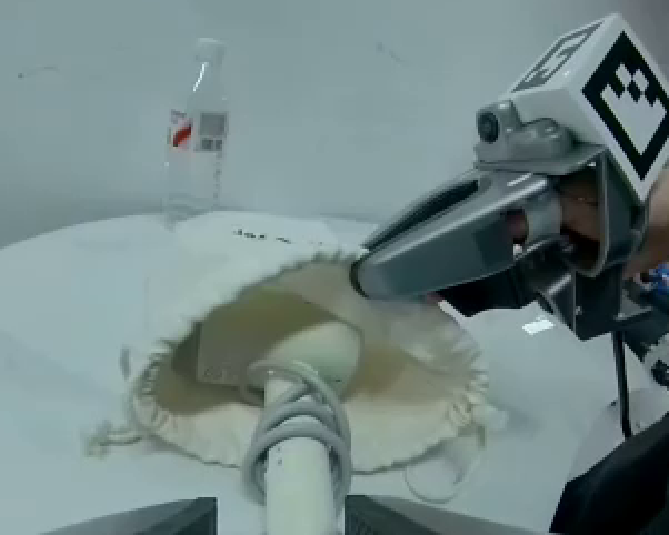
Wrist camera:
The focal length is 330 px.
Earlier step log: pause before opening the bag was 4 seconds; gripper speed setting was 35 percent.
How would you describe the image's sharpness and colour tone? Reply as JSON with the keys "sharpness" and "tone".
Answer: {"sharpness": "slightly soft", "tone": "cool"}
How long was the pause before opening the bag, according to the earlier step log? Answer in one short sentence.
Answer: The pause was 4 seconds.
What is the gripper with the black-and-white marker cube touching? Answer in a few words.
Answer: The rim of a cream cloth bag
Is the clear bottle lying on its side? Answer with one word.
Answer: No
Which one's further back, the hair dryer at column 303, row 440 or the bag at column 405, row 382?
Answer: bag
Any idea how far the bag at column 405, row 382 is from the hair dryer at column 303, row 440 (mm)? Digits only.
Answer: 101
